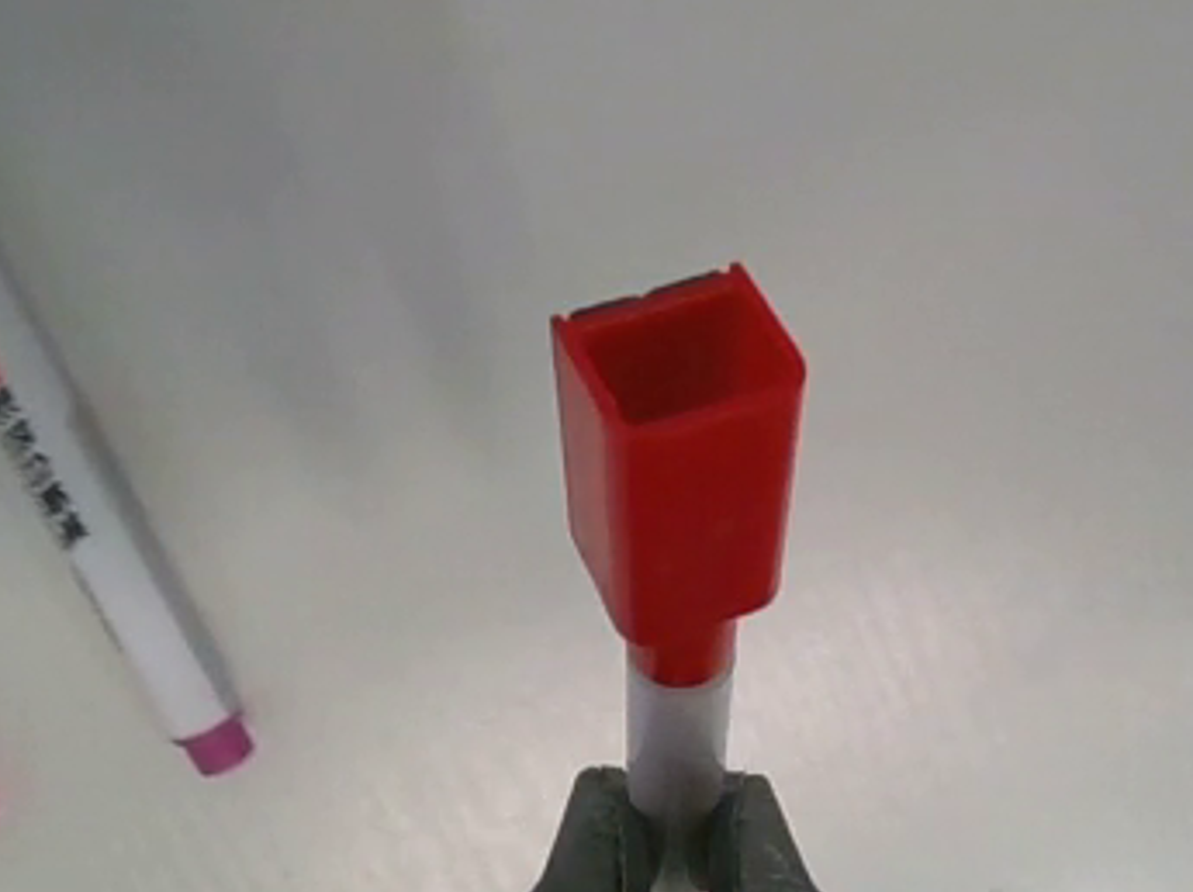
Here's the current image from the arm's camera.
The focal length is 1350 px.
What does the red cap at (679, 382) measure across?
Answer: Width-wise, the red cap at (679, 382) comes in at 1.5 centimeters.
